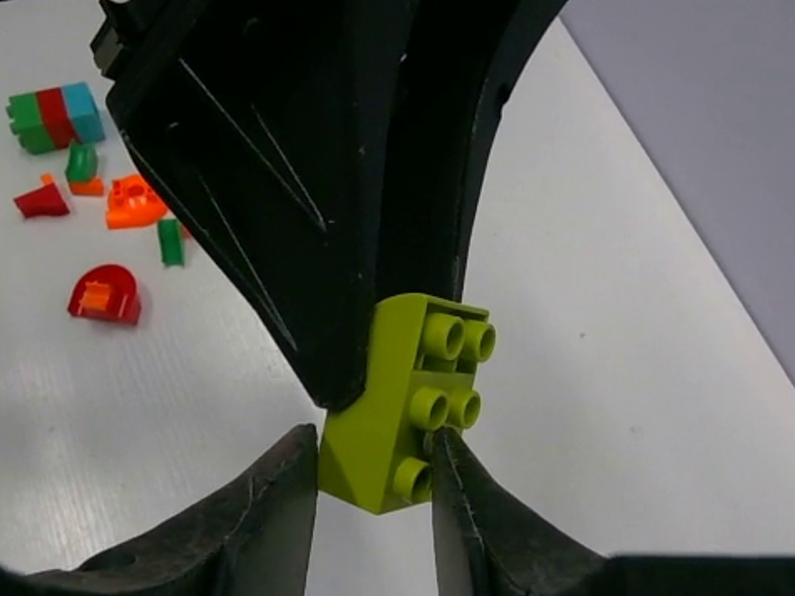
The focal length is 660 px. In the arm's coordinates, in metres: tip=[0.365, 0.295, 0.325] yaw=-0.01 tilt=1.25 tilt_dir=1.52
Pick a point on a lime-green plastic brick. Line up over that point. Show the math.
Lime-green plastic brick: at (429, 342)
Spot straight below the gripper: (372, 441)
Gap right in the image ≈ 0.010 m
Gap up in the image ≈ 0.017 m
Image right, in the arm's axes = (cos(yaw), sin(yaw)) = (cos(-0.01), sin(-0.01)) = (1.000, -0.010)
Image up, in the arm's axes = (-sin(yaw), cos(yaw)) = (0.010, 1.000)
Move = gap right × image right + gap up × image up = 0.010 × (1.000, -0.010) + 0.017 × (0.010, 1.000) = (0.010, 0.017) m
New position = tip + move = (0.365, 0.295) + (0.010, 0.017) = (0.375, 0.312) m
Length of the move = √(0.010² + 0.017²) = 0.01972 m
Lined up before moving (within 0.02 m)? 0.01972 < 0.02, so yes
